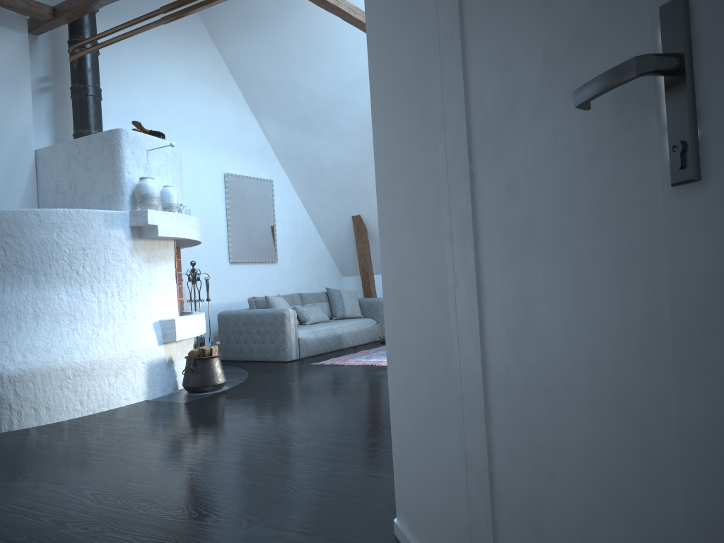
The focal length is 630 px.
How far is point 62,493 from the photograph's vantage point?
113 inches

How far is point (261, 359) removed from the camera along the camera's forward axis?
736 cm

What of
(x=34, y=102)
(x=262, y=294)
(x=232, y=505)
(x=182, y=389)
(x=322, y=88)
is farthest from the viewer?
(x=262, y=294)

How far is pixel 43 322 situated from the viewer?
467 cm

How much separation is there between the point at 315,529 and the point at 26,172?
497 cm

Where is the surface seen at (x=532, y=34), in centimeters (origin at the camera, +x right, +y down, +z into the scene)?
(29, -41, 108)

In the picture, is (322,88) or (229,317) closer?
(229,317)

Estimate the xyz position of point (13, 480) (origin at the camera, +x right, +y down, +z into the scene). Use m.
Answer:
(-1.74, 1.05, 3.14)

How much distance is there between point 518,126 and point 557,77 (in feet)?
0.49

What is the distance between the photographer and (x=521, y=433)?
1.21 m

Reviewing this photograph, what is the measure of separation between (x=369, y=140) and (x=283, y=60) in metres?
1.50

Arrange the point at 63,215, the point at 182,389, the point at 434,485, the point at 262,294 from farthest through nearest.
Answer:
the point at 262,294
the point at 182,389
the point at 63,215
the point at 434,485

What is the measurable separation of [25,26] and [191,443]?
14.9ft

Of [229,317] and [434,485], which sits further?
[229,317]

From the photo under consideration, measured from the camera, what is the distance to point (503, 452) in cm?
129

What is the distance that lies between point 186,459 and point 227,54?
6.39 m

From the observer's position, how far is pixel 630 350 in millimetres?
861

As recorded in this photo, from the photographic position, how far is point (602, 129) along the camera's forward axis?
0.89 m

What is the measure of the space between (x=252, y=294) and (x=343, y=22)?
146 inches

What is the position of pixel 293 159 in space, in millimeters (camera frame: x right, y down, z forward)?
(-1009, -1640, 9175)

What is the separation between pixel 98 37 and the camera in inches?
225

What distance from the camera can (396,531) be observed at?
2168 millimetres
